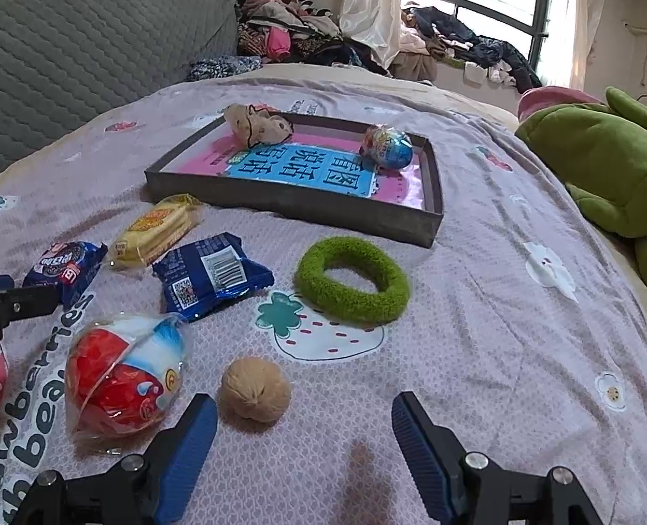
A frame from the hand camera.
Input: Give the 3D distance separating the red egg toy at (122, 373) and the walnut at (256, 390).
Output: 55 mm
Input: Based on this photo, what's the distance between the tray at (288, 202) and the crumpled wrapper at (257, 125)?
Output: 157 mm
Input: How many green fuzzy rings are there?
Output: Just one
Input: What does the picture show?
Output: Two dark gripper jaws reach over a bed with a patterned sheet, where wrapped snacks, a green fuzzy ring, a round tan object and a shallow box are laid out.
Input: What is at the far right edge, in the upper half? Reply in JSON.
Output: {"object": "green plush toy"}
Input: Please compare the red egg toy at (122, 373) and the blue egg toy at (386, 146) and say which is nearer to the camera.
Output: the red egg toy
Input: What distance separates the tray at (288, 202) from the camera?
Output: 287 mm
